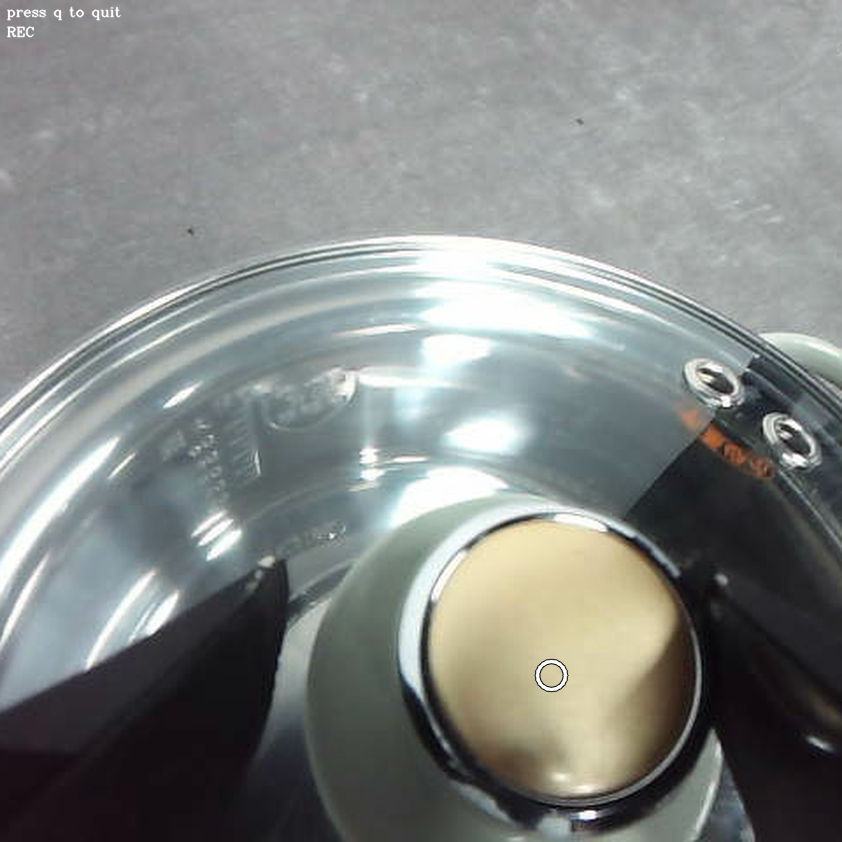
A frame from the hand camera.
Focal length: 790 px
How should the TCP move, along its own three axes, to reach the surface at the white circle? Right: 0.4in, down: 0.0in, back: 0.9in
